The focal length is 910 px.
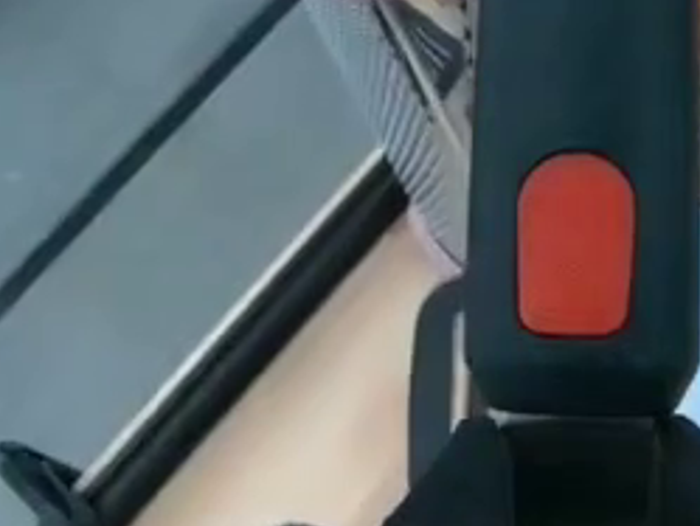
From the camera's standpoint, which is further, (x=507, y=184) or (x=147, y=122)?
(x=147, y=122)

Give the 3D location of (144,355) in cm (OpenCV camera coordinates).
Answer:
(-36.9, 17.4, 178.1)

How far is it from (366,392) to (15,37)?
93.66 inches

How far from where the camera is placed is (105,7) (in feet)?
8.03

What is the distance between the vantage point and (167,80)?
217.6cm

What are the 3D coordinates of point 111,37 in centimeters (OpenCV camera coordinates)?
(-55.8, -54.0, 236.3)

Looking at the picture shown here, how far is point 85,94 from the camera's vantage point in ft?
7.53

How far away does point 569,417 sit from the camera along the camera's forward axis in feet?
0.30

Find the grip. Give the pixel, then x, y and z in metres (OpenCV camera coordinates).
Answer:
(577,125), at (0.024, -0.015, 0.094)

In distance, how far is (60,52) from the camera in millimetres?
2435

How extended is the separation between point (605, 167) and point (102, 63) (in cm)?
235.5

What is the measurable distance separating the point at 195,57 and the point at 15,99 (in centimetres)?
52.6

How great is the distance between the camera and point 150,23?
2.32m

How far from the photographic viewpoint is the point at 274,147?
1896mm

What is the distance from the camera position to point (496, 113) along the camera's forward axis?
0.10 metres

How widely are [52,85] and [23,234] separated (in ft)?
1.45

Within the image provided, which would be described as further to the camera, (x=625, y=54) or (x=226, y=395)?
(x=226, y=395)

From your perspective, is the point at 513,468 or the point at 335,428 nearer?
the point at 513,468
